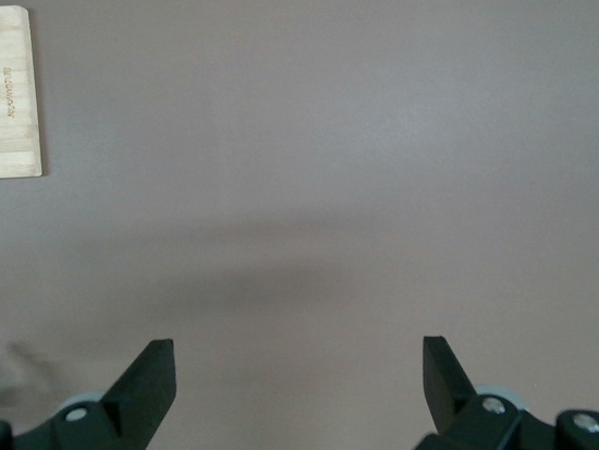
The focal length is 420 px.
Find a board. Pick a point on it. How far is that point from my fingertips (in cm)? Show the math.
Where the fingertips would meet: pixel (299, 343), depth ≈ 16.4 cm
Board: pixel (9, 153), depth ≈ 59.9 cm
Forward = object depth - fingertip depth = 59.9 - 16.4 = 43.5 cm
Right of the fingertips ≈ -44.6 cm
Down from the fingertips ≈ -11.3 cm
Distance = √(forward² + right² + down²) = √(43.5² + (-44.6)² + (-11.3)²) = 63.3 cm
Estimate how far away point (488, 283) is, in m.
0.60
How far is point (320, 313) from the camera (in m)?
0.61
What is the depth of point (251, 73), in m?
0.59
